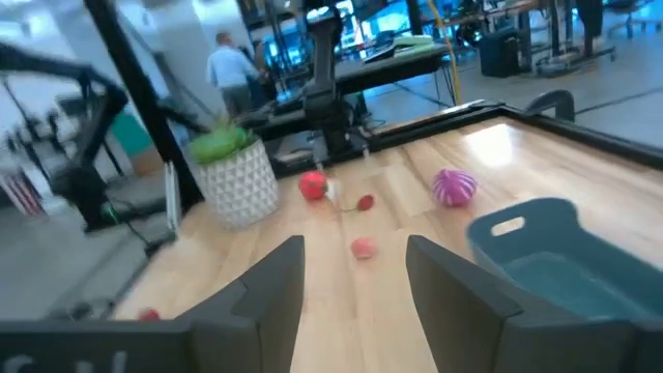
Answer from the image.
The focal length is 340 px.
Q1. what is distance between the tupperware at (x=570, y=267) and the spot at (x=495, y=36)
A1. 473.1 centimeters.

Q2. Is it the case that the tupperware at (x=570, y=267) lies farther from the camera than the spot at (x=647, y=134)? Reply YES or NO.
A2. NO.

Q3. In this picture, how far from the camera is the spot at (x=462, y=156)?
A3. 59.7 centimeters.

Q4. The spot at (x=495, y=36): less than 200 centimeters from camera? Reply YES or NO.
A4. NO.

